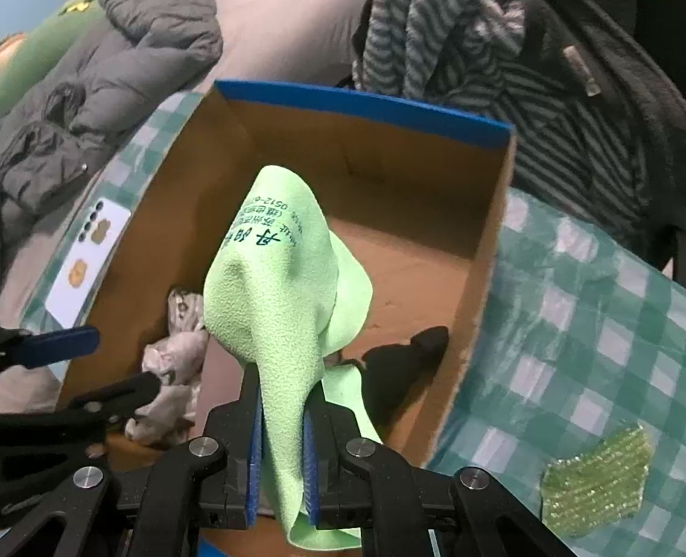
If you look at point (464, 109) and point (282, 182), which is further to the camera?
point (464, 109)

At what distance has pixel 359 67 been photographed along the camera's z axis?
0.456 m

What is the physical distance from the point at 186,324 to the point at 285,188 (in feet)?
0.635

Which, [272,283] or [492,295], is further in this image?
[492,295]

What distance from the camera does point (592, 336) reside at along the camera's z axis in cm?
25.3

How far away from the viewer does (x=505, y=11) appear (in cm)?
28.4

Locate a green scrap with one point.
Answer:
(595,477)

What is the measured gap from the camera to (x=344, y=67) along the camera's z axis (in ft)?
3.216

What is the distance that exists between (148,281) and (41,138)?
804 millimetres

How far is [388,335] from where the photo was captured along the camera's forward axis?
0.928ft

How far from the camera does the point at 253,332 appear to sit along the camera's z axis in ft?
0.346

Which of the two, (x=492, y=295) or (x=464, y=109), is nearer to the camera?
(x=492, y=295)

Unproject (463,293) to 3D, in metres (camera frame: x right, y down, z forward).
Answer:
(0.095, 0.011, 0.282)

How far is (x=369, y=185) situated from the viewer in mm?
322

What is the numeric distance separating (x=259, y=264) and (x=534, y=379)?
24.2 cm

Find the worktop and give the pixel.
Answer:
[595,326]

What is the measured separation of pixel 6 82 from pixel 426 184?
1.561 m

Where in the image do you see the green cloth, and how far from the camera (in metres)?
[288, 277], 0.112 metres

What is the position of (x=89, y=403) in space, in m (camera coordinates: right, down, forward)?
(-0.107, 0.055, 0.126)

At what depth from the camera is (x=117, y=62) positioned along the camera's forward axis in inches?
26.68
